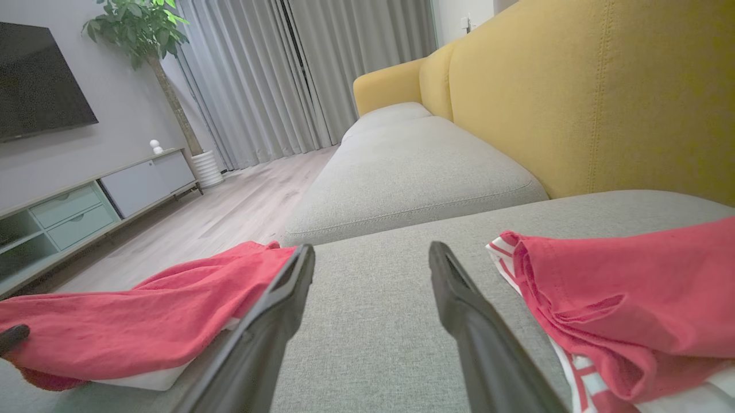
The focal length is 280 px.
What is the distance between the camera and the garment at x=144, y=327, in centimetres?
24.3 centimetres.

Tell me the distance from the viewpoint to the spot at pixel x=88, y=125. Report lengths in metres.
2.162 metres.

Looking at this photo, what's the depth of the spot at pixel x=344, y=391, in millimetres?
190 millimetres.

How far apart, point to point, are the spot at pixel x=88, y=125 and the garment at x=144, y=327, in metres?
2.942 metres.

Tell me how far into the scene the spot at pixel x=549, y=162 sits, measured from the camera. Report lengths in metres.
0.544 metres.

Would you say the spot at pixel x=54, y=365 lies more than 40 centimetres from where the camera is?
No.

